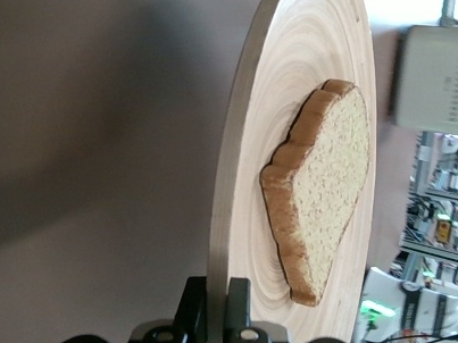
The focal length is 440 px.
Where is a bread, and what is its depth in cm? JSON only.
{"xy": [313, 180], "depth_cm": 24.9}
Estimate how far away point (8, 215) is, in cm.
22.2
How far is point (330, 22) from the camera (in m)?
0.26
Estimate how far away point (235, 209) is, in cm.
15.0
